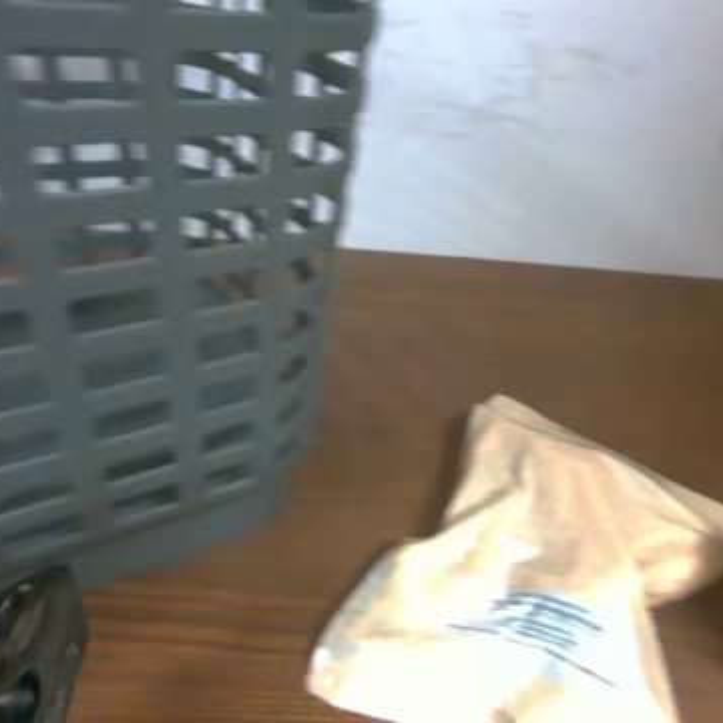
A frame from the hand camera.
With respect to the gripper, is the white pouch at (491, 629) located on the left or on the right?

right

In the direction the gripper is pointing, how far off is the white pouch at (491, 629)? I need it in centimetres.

11.5 centimetres

